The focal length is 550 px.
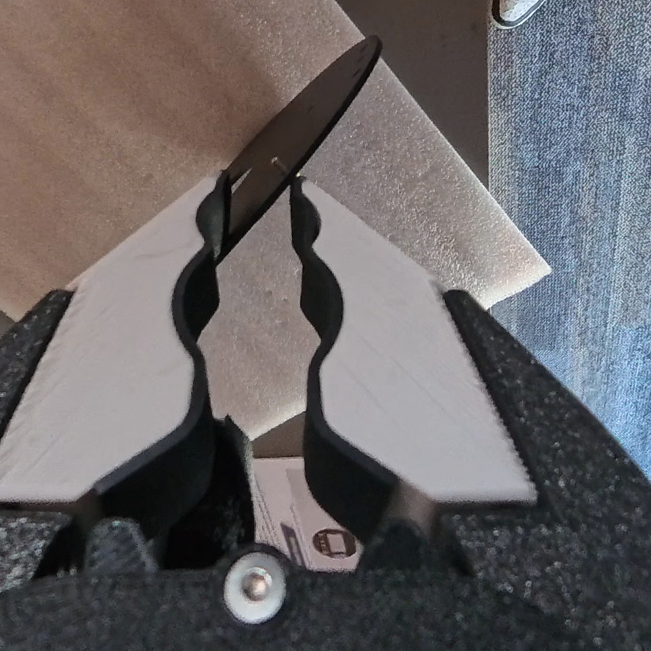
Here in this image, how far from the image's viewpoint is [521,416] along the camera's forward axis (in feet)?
0.26

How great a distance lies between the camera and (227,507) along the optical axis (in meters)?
0.11

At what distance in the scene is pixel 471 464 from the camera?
0.07m

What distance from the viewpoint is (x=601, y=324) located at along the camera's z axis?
1.64 m

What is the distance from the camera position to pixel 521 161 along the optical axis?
53.27 inches

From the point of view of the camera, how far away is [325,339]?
0.10 m

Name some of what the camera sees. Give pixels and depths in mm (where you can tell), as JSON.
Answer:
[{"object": "foam sheet", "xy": [119, 40], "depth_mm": 233}, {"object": "thin black disc", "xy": [306, 126]}]

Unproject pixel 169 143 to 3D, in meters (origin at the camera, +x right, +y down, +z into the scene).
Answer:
(-0.082, -0.096, 0.265)

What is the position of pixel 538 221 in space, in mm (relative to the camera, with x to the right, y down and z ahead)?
(539, -289, 1452)

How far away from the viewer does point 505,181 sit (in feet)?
4.55

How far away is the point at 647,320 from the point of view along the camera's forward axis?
5.327 ft

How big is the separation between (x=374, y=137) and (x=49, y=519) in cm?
23.4
